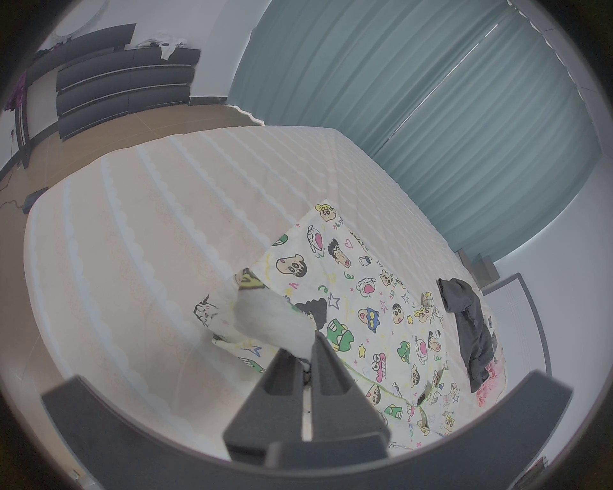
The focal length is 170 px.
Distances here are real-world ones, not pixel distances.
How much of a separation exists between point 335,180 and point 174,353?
20.81 inches

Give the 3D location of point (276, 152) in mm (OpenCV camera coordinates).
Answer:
(-82, -258, 419)

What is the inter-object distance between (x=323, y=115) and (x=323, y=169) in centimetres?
112.2

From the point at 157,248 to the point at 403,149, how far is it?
151.9 cm

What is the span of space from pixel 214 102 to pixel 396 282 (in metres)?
2.405

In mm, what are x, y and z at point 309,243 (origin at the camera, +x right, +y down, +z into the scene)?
(6, -2, 275)

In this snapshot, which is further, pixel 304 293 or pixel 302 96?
pixel 302 96

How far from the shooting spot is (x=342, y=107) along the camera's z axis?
109.0cm

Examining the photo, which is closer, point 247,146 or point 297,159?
point 247,146

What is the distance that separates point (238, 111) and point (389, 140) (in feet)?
5.153

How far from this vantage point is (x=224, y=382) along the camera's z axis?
12.7 cm

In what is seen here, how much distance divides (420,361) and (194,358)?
1.382 ft

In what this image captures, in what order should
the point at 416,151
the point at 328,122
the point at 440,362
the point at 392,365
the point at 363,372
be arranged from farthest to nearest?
1. the point at 328,122
2. the point at 416,151
3. the point at 440,362
4. the point at 392,365
5. the point at 363,372

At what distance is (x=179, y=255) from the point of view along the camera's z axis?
17.1cm

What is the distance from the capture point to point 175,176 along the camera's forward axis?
22.2cm

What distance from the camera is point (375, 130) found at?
1.086 m

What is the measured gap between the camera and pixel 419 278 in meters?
0.462

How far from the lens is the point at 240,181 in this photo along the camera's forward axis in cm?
29.2

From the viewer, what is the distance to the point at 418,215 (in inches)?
35.02

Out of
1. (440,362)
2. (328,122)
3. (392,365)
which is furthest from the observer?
(328,122)

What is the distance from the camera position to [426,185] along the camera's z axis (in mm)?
1147

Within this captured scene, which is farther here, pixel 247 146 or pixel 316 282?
pixel 247 146

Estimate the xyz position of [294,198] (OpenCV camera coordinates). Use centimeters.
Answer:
(-2.3, -9.8, 34.3)
